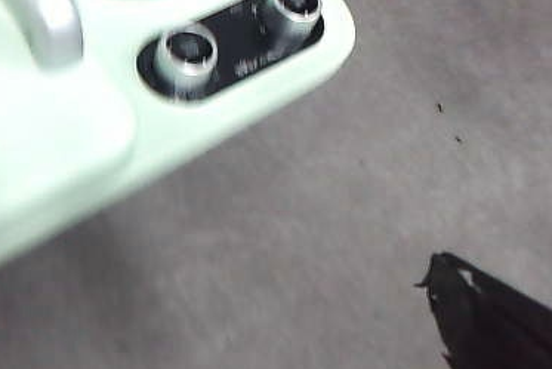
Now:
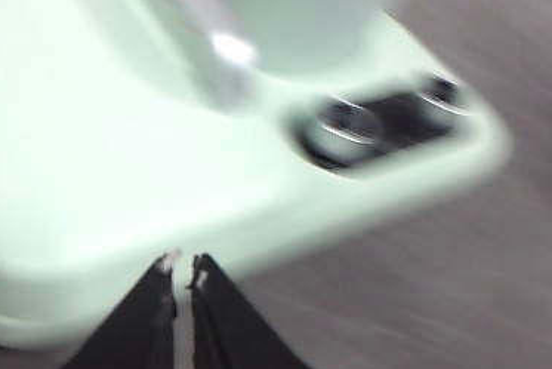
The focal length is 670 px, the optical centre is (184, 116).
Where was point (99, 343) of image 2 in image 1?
on the gripper
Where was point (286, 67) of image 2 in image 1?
out of view
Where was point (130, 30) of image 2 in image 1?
out of view
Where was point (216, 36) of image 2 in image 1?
out of view
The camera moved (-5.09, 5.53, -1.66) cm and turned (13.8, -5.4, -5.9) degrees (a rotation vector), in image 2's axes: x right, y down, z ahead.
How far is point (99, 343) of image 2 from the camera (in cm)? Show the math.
Same point in image 1: it moves with the camera, so can't triangulate
Estimated depth ≈ 9.0 cm
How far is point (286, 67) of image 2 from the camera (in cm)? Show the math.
Same point in image 1: out of view, so can't triangulate
Estimated depth ≈ 42.1 cm
